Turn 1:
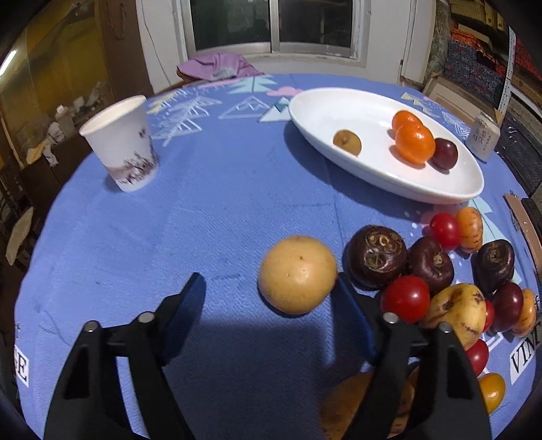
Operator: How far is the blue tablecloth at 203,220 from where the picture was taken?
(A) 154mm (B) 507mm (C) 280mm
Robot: A
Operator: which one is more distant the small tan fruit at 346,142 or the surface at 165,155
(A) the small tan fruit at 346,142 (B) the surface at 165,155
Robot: B
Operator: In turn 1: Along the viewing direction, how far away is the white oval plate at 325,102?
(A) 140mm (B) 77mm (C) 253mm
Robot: C
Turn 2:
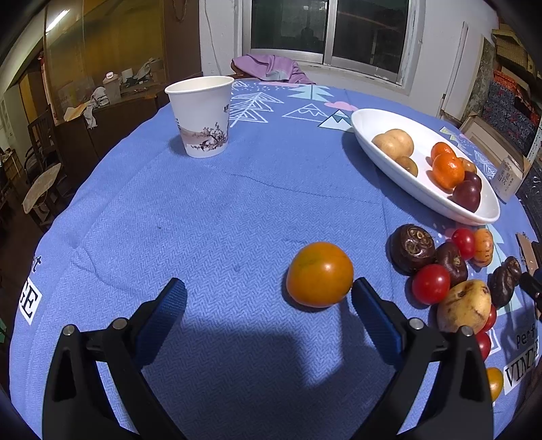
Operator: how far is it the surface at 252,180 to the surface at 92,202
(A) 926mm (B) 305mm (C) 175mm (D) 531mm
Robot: C
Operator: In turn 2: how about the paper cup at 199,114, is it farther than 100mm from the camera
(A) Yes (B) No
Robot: A
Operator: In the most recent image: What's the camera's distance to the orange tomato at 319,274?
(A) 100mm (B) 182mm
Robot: A
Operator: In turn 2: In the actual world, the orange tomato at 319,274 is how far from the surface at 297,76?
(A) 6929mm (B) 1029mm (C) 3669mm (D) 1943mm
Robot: B
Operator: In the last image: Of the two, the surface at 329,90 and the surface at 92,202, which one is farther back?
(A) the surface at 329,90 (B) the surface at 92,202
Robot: A
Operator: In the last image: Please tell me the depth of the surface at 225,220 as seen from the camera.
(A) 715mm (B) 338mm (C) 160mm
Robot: C
